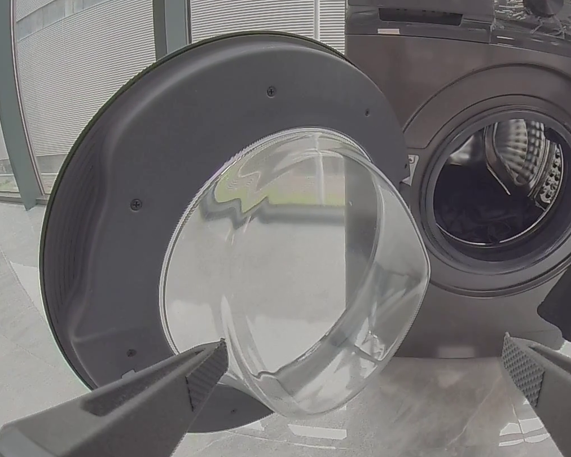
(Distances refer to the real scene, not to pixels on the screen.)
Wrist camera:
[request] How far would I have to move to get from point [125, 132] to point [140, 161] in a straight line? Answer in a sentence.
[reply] Point [140, 161] lies at a distance from point [125, 132] of about 2.0 cm.
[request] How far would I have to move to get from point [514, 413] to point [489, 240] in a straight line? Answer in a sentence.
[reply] Point [489, 240] lies at a distance from point [514, 413] of about 41.6 cm.
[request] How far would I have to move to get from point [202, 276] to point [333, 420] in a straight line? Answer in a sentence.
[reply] Point [333, 420] lies at a distance from point [202, 276] of about 52.9 cm.
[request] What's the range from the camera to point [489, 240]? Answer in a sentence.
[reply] Looking through the camera, point [489, 240] is about 52.5 cm away.
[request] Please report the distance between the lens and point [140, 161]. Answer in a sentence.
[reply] The range from the camera to point [140, 161] is 18.2 cm.
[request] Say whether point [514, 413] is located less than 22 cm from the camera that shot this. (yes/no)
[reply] no
